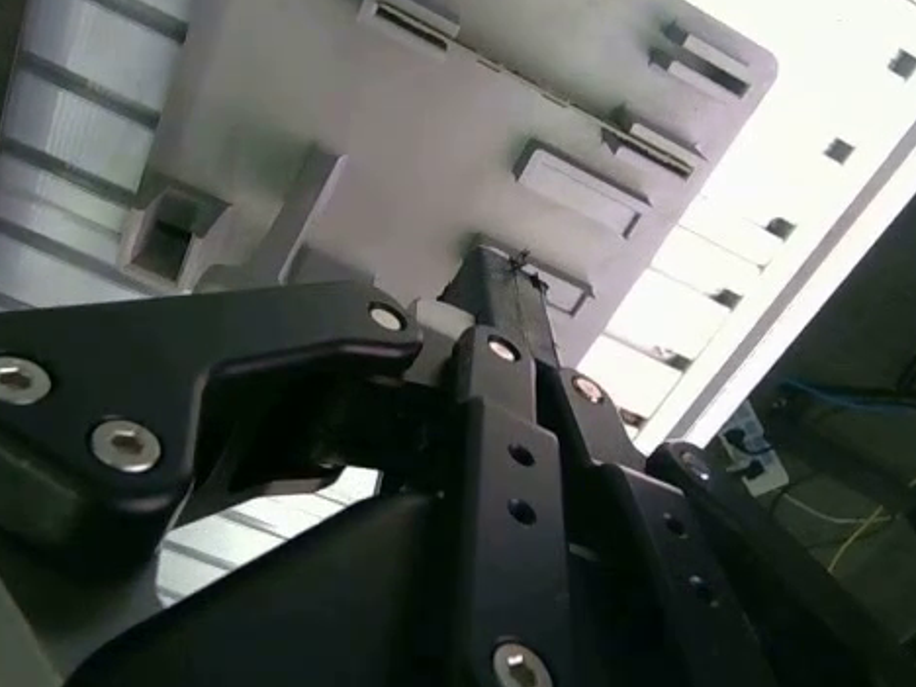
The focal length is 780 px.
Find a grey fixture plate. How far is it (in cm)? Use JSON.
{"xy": [284, 77], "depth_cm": 31.3}
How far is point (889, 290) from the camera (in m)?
1.214
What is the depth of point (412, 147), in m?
0.326
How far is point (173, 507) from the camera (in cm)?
7.1
